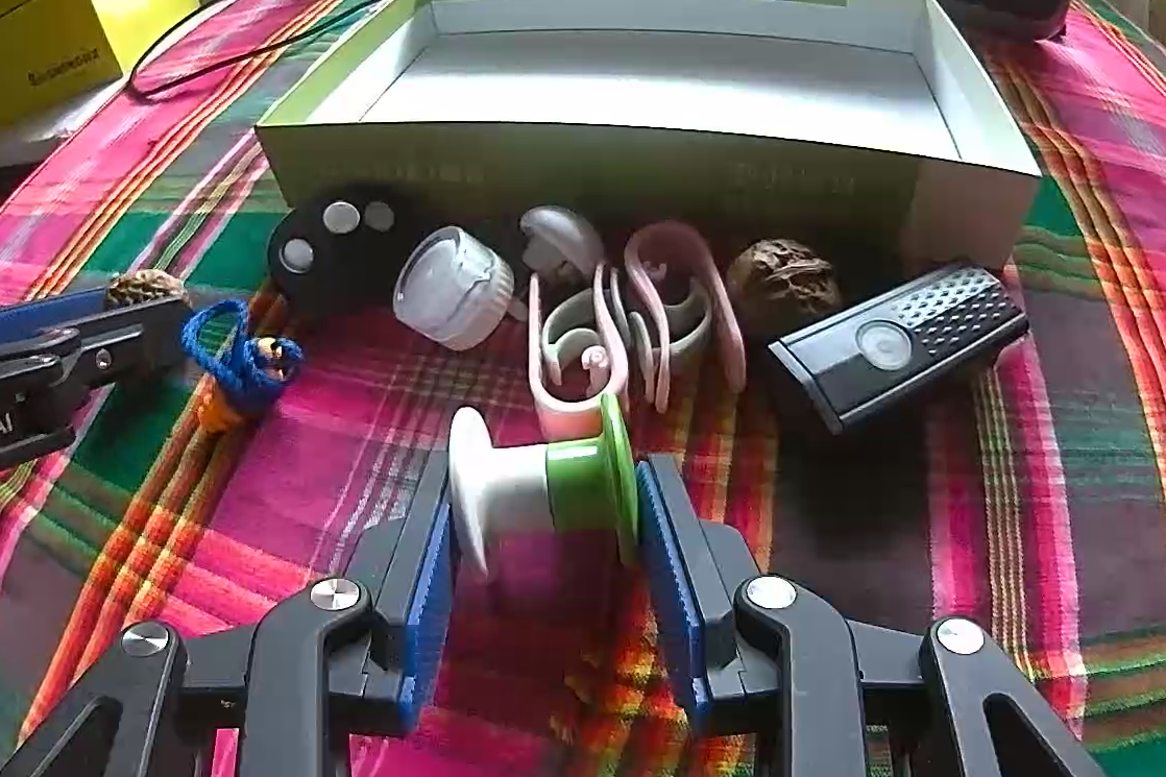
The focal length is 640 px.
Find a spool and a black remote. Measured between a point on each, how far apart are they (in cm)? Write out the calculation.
Spool: at (575, 484), depth ≈ 10.7 cm
Black remote: at (858, 361), depth ≈ 12.0 cm
Gap across the image ≈ 6.2 cm
Depth gap = 12.0 − 10.7 = 1.3 cm
Distance = √(gap across the image² + depth gap²) = √(6.2² + 1.3²) = 6.3 cm
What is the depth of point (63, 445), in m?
0.104
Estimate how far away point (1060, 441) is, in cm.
11.9
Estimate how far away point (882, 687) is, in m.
0.061
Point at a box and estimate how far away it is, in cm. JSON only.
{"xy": [743, 102], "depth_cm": 22.7}
